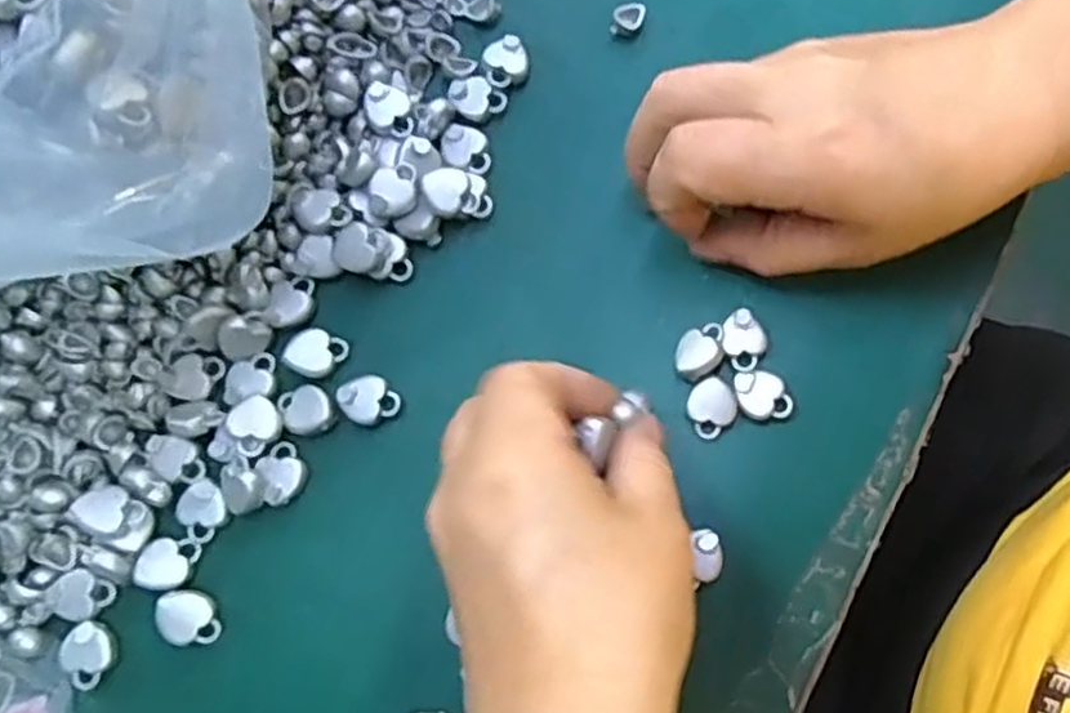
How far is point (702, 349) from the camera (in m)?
0.286
